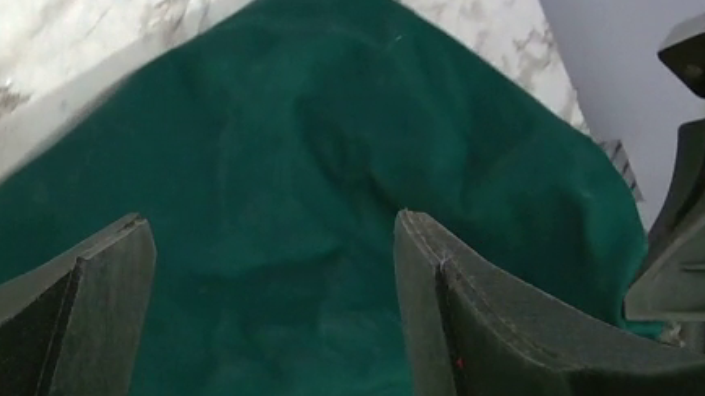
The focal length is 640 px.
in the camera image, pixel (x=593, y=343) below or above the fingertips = below
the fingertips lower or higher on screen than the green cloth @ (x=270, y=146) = lower
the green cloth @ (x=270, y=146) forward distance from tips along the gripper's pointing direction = 5.7 inches
